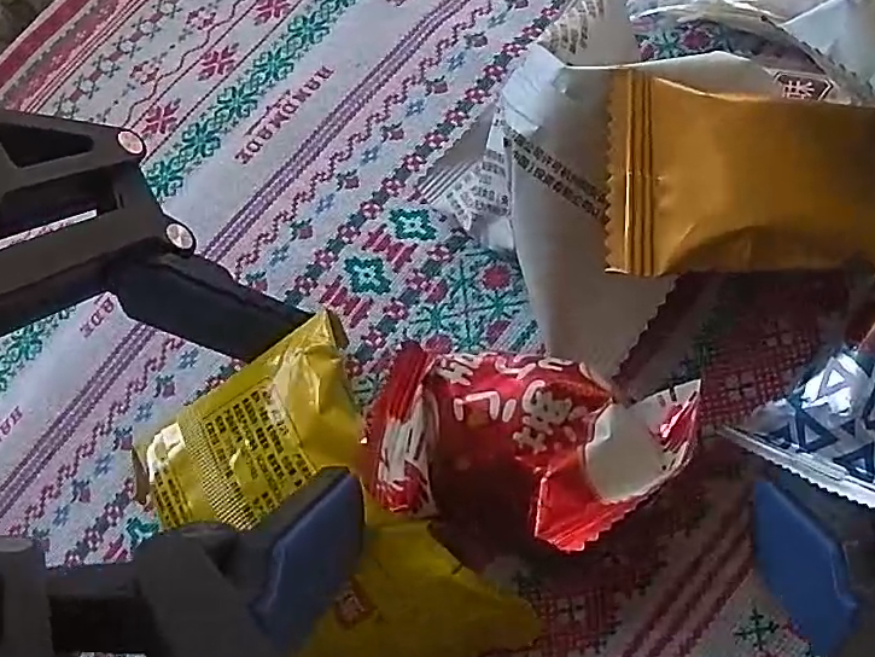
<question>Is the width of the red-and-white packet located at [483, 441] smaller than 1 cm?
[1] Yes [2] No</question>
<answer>2</answer>
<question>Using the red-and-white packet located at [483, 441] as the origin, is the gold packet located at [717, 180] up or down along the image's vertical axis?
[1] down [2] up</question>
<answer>2</answer>
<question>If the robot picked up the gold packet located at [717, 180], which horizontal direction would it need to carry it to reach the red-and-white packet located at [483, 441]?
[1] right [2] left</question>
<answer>2</answer>
